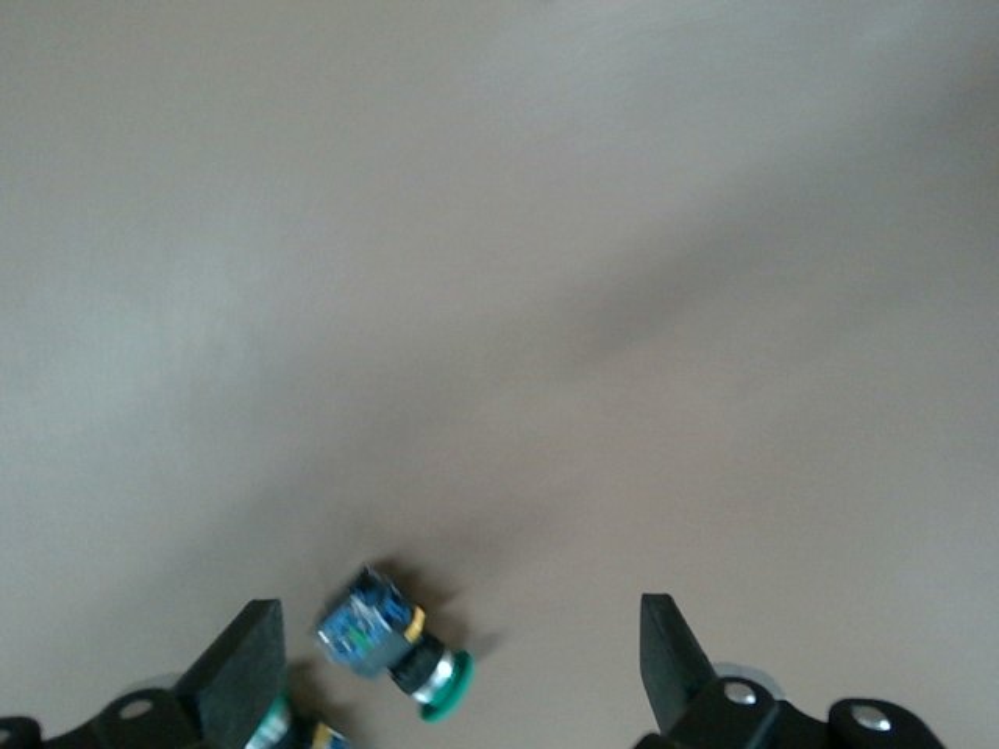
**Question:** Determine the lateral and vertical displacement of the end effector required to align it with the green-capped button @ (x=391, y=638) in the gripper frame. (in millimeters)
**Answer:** left by 45 millimeters, down by 74 millimeters

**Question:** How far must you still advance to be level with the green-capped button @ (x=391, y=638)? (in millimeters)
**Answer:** 121 millimeters

